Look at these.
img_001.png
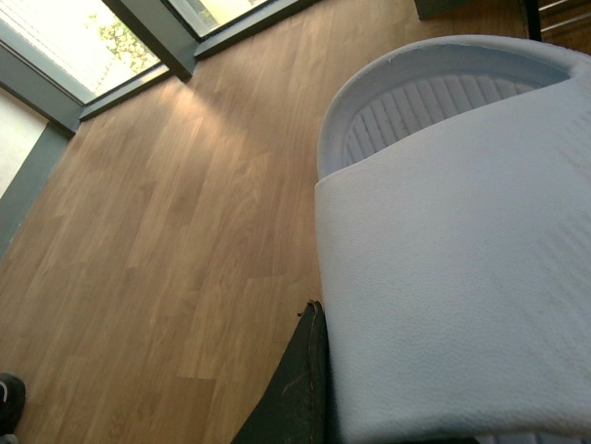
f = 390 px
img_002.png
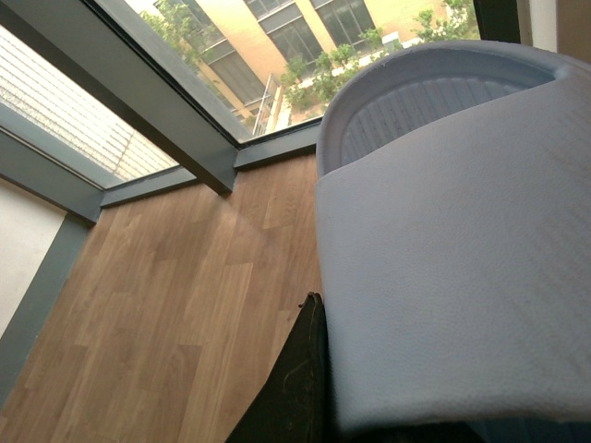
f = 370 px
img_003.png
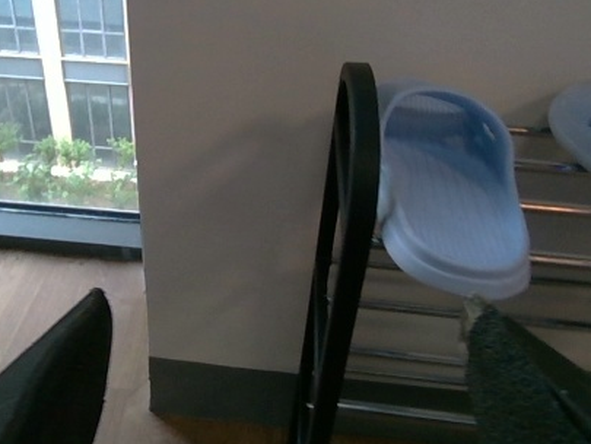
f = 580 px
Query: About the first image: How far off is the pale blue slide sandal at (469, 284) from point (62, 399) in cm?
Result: 110.6
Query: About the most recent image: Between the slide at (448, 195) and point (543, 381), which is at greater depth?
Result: slide at (448, 195)
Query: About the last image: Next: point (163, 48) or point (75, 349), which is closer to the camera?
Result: point (75, 349)
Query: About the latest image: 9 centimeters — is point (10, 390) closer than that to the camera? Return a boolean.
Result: True
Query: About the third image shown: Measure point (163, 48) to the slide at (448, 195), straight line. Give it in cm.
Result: 25.4
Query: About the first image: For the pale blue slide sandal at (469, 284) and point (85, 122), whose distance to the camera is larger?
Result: point (85, 122)
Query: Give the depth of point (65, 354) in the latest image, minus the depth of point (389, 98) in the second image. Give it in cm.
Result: -4.6
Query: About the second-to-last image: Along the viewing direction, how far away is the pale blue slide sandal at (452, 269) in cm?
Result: 6.9
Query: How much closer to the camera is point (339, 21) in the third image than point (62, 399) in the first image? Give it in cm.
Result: 45.4
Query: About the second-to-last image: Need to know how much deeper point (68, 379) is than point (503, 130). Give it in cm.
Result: 110.3
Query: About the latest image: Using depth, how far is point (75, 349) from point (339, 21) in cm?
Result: 41.7
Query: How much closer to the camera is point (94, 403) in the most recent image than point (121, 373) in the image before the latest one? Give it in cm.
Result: 96.3
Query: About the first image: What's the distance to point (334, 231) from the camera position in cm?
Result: 8.9
